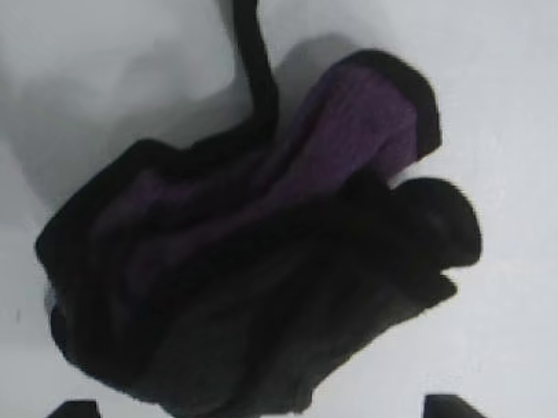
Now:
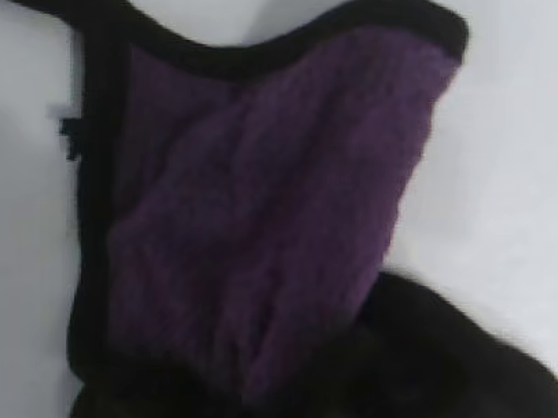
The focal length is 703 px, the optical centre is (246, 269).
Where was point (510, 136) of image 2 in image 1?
out of view
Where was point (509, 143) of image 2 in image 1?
out of view
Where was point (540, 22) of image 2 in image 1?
out of view
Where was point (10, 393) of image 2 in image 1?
out of view
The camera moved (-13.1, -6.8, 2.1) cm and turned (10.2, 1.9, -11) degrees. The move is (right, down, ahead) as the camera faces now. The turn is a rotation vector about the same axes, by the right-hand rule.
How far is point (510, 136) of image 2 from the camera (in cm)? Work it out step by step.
Match in image 1: out of view, so can't triangulate
Depth by eye ~ 15.9 cm
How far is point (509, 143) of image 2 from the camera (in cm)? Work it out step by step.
Match in image 1: out of view, so can't triangulate
Depth by eye ~ 15.9 cm
